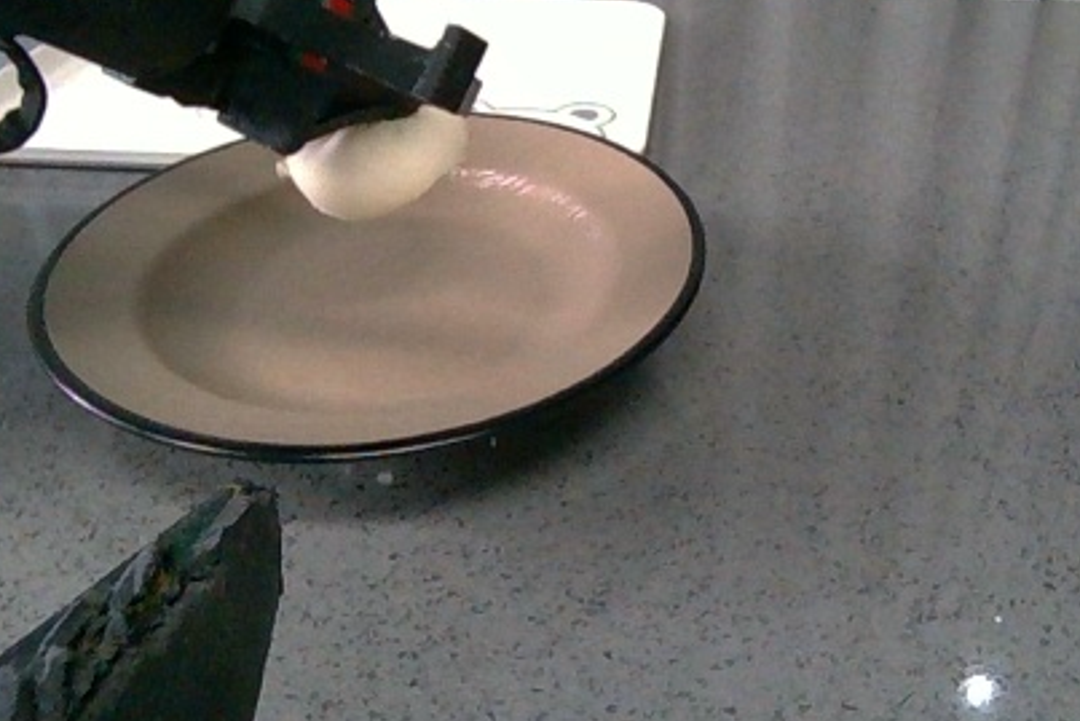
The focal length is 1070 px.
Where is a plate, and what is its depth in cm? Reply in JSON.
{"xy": [553, 314], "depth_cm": 37.9}
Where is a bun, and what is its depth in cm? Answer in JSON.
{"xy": [373, 164], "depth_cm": 30.6}
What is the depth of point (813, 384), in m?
0.380
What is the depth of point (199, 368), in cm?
34.1
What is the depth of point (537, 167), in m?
0.443
